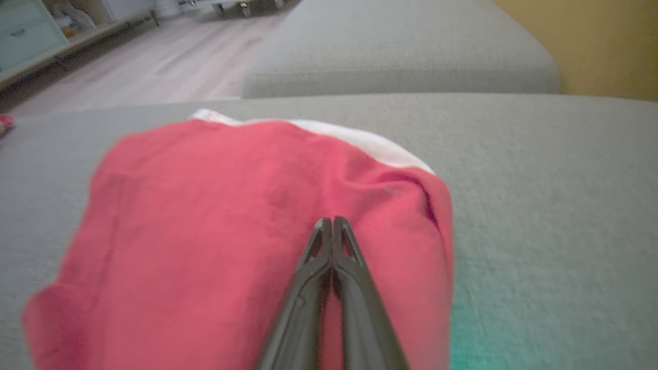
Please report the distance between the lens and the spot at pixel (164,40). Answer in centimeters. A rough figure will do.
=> 188 centimeters
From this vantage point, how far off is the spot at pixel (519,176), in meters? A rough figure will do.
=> 0.16 meters
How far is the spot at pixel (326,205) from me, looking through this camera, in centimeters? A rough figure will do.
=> 11 centimeters
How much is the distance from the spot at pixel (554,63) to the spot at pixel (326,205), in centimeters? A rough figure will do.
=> 52 centimeters
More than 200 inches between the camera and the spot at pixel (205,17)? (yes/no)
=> No
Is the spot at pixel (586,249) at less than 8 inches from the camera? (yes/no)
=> Yes
